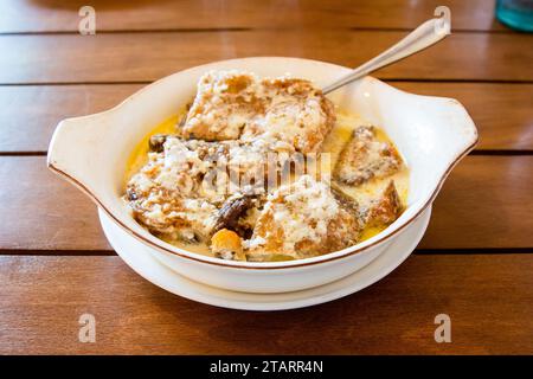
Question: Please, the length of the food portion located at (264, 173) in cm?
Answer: About 15.8 centimeters.

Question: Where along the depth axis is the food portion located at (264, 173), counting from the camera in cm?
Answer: About 47.4 centimeters.

